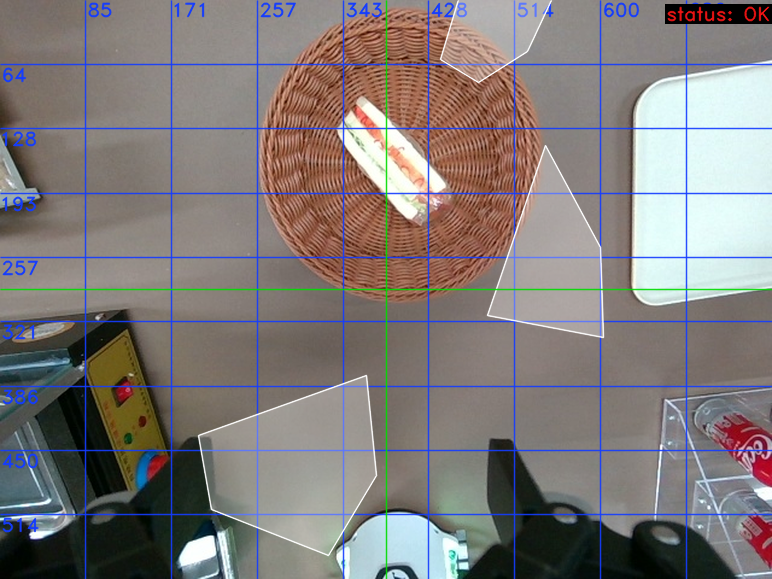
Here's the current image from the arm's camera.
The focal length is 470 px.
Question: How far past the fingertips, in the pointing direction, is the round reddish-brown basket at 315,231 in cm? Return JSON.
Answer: {"answer_cm": 39.1}

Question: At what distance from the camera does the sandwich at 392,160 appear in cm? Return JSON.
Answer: {"answer_cm": 43.9}

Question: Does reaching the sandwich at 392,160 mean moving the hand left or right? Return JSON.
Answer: {"answer": "right"}

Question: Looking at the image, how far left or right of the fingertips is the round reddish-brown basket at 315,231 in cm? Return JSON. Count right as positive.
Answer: {"right_cm": -7.1}

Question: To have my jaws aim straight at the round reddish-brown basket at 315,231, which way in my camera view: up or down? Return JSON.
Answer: {"answer": "up"}

